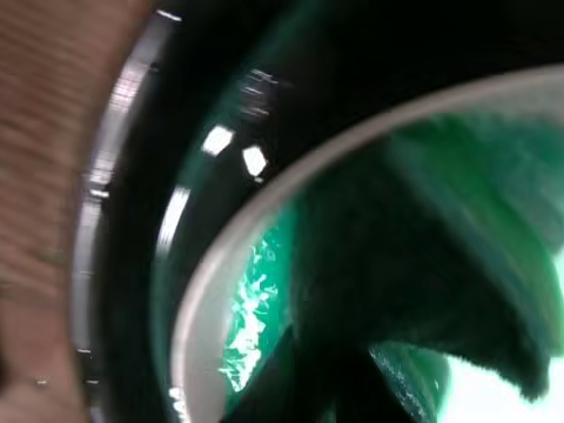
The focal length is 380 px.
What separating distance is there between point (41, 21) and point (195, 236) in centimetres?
6.4

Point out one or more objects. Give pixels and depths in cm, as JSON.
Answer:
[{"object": "dark green cloth", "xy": [434, 270], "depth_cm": 9.1}]

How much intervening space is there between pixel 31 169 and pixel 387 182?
0.101 metres

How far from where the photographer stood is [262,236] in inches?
4.11

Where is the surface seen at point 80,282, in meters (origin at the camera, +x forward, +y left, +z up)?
(0.133, 0.066, -0.024)

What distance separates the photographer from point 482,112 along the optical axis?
0.278ft

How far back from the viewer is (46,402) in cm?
17.1

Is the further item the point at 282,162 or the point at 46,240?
the point at 46,240

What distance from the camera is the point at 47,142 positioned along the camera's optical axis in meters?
0.111

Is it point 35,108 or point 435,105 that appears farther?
point 35,108

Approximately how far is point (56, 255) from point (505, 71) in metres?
0.139

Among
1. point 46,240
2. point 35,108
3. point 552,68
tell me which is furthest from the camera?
point 46,240

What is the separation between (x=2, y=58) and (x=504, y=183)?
0.423ft

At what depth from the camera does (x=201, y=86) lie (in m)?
0.096

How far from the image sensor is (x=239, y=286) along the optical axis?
11.2 cm

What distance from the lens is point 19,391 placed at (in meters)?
0.170

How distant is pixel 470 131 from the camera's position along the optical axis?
0.086m

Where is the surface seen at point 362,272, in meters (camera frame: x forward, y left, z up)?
(0.091, -0.020, -0.015)
